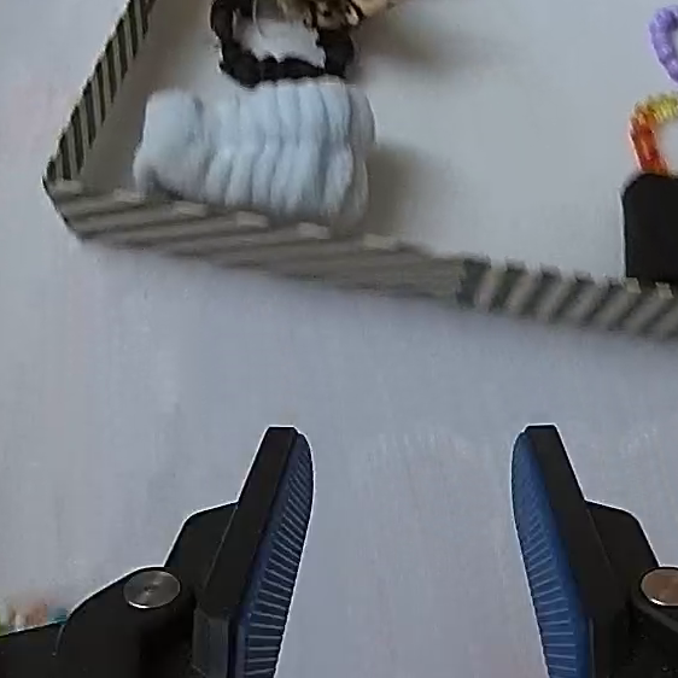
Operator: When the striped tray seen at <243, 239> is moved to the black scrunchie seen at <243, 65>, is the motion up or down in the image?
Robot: up
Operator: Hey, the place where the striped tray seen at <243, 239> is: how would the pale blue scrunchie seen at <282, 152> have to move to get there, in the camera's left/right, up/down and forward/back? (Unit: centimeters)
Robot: 1.3 cm left, 2.9 cm down, 0.3 cm back
